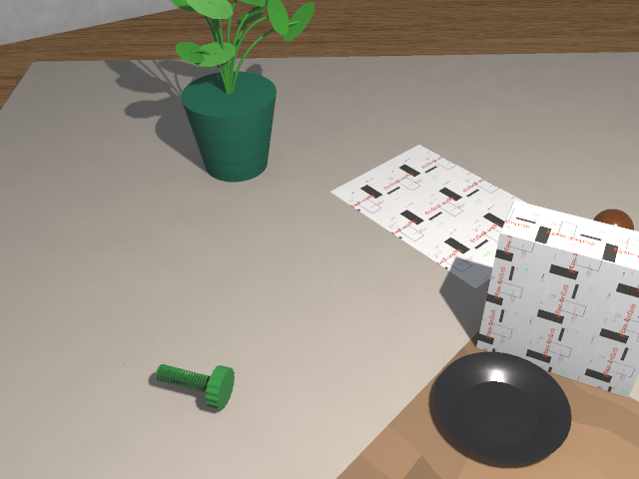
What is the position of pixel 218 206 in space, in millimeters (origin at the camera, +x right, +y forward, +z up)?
(-159, 1077, 52)

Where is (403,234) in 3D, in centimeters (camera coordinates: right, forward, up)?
(12.5, 101.9, 0.8)

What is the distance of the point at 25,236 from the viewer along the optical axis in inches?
40.38

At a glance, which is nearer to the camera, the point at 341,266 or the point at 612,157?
the point at 341,266

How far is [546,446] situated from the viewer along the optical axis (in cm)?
72.5

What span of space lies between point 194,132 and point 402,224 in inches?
14.10

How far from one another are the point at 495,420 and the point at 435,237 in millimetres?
324

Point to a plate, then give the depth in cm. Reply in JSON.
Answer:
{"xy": [502, 407], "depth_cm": 77.7}

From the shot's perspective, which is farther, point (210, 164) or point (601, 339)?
point (210, 164)

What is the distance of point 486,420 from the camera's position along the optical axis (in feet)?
2.506

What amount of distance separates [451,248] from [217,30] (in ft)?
1.535

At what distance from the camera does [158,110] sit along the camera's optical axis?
1308 mm

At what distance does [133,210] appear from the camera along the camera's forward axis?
107.1 centimetres

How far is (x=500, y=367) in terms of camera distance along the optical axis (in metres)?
0.811

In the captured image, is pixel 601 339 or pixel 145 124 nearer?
pixel 601 339

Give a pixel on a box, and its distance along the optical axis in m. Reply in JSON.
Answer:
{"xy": [566, 297], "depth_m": 0.742}

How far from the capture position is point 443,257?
978 mm

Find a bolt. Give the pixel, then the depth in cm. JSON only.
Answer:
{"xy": [202, 383], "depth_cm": 77.6}

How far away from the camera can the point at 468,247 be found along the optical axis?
0.994 metres

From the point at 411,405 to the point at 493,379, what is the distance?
10.4 centimetres
